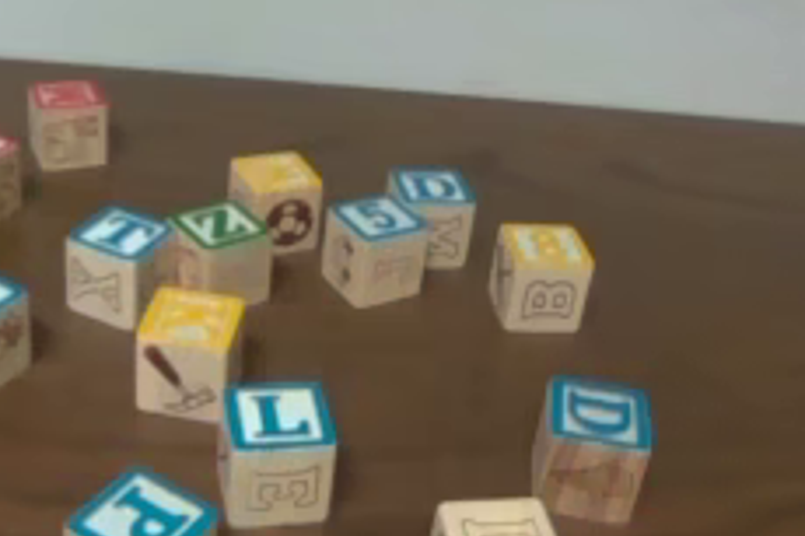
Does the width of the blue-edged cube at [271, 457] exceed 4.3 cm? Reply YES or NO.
NO
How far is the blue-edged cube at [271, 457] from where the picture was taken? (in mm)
Depth: 319 mm.
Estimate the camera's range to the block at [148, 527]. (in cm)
It's 28.6 cm away.
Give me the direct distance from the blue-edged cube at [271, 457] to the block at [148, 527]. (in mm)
I get 46 mm.
